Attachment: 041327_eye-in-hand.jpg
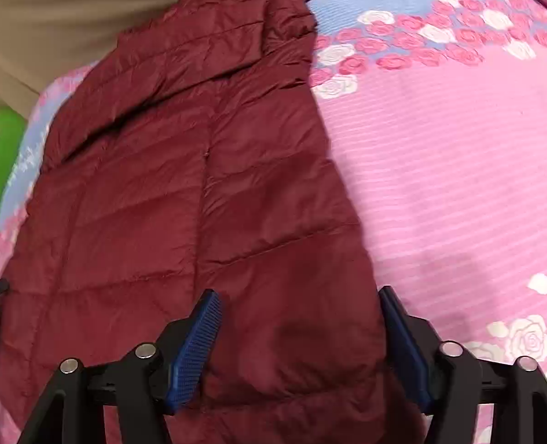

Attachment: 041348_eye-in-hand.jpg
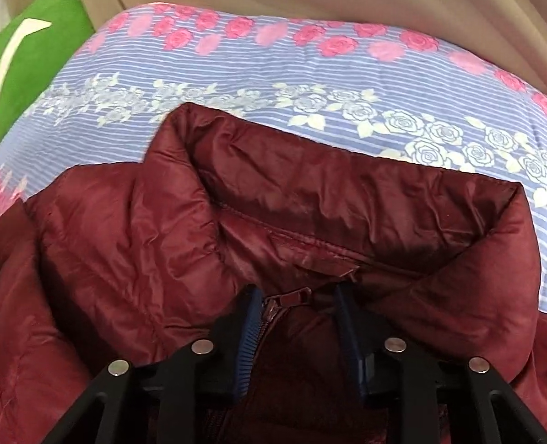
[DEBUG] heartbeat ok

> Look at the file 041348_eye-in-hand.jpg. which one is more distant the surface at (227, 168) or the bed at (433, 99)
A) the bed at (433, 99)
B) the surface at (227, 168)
A) the bed at (433, 99)
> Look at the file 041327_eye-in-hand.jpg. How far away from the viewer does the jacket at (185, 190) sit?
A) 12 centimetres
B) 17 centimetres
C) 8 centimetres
B) 17 centimetres
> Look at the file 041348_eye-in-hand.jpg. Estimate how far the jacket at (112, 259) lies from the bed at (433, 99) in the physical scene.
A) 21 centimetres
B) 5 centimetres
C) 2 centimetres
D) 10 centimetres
A) 21 centimetres
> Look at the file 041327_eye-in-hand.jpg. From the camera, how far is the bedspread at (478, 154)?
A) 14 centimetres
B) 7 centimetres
A) 14 centimetres
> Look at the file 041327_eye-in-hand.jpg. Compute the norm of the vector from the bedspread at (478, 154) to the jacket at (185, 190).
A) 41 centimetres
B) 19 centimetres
B) 19 centimetres
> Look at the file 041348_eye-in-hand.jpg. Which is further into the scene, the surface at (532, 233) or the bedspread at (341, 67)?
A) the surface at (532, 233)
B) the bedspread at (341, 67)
B) the bedspread at (341, 67)
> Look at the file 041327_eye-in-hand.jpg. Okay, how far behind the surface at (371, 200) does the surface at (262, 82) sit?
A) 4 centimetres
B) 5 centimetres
B) 5 centimetres
